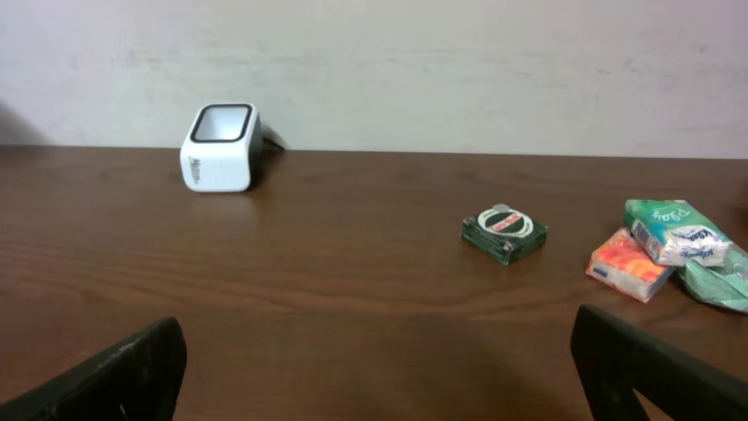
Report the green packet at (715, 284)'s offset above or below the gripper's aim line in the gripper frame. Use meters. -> down: 0.118
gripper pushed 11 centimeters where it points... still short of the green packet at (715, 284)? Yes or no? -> Yes.
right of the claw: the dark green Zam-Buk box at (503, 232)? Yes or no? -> Yes.
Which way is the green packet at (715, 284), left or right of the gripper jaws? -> right
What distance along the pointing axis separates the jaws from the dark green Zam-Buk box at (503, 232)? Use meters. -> 0.269
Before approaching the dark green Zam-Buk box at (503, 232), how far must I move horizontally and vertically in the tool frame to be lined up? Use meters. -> right: 0.132, down: 0.110
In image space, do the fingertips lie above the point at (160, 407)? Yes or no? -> Yes.
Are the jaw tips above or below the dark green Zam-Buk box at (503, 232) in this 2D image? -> Below.
